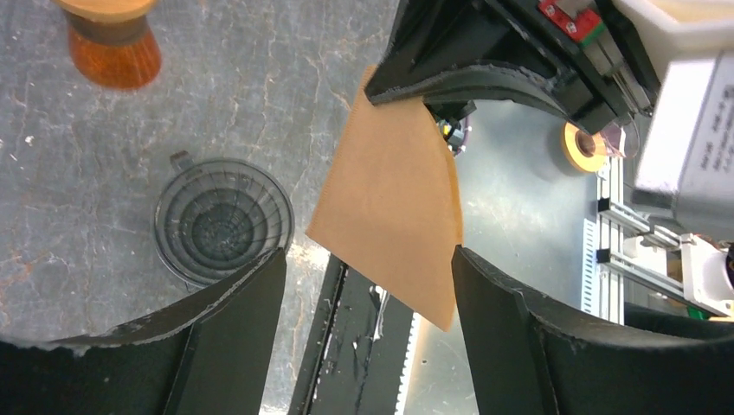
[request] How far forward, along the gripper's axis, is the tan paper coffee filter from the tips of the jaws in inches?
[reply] I'd say 1.6 inches.
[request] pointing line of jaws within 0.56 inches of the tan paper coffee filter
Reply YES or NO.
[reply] NO
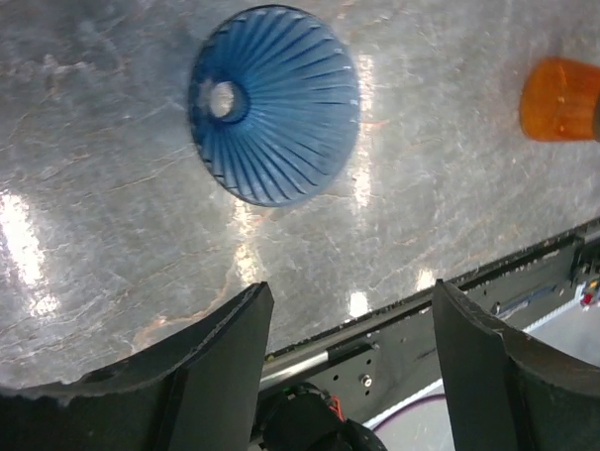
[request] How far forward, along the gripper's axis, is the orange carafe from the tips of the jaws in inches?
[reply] I'd say 12.3 inches.
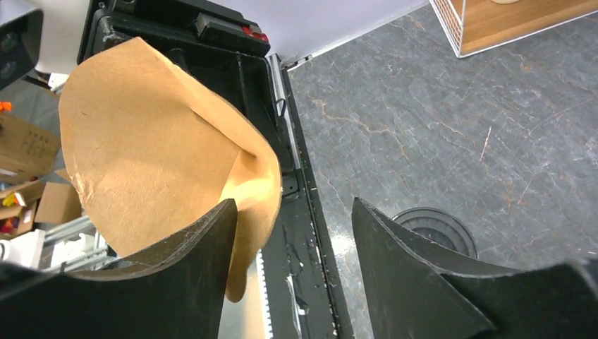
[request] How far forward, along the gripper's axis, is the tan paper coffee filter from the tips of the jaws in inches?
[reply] I'd say 0.8 inches.
